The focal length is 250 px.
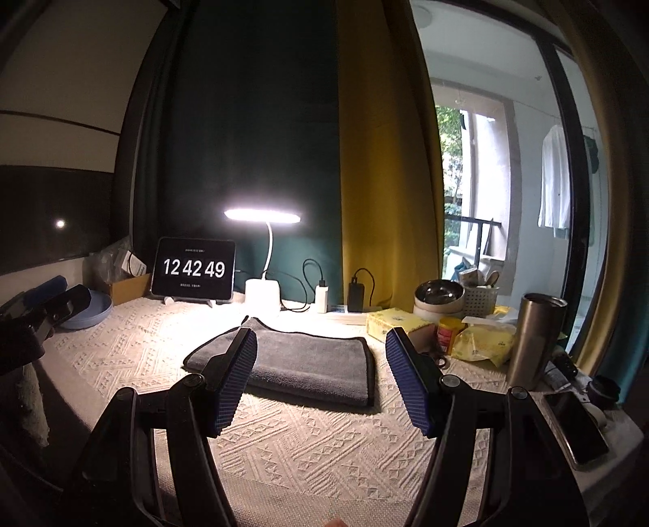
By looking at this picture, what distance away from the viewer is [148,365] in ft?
1.036

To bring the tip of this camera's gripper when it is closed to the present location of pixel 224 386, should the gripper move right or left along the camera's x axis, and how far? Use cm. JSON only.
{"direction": "left", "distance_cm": 3.4}

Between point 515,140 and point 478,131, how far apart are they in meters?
0.478

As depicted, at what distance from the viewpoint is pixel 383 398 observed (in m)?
0.315

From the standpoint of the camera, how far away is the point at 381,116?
1.764 feet

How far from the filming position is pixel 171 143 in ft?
2.097

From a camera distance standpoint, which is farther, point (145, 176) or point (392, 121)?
point (145, 176)

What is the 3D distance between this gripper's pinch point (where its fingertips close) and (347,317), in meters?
0.474

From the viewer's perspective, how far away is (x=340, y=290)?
2.238ft

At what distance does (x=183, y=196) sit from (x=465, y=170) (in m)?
2.522

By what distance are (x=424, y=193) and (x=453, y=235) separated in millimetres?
2022

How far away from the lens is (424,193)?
21.89 inches

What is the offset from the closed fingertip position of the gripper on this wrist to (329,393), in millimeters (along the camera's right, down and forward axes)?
(10, 135, 173)

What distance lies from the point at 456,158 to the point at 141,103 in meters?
2.599

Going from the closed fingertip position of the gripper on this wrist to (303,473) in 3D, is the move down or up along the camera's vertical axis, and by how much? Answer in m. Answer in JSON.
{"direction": "down", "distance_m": 0.171}

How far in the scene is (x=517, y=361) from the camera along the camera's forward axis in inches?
11.28

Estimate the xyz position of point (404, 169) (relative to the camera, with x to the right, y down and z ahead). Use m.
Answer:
(0.197, -0.228, 0.540)

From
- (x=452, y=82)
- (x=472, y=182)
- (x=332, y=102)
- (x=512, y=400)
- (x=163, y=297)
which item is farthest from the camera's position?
(x=472, y=182)

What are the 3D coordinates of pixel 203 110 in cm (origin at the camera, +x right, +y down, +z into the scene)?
(-37.5, -49.1, 61.6)

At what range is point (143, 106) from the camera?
54.9cm

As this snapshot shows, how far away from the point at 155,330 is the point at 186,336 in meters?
0.080

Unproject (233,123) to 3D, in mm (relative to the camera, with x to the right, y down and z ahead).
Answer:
(-264, -423, 627)

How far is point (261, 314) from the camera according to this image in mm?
601

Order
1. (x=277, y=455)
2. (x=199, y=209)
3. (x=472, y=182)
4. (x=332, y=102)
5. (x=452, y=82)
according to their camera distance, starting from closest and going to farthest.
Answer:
(x=277, y=455) < (x=332, y=102) < (x=199, y=209) < (x=452, y=82) < (x=472, y=182)

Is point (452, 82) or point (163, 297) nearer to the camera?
point (163, 297)

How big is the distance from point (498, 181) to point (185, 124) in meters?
2.513

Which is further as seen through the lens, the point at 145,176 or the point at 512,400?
the point at 145,176
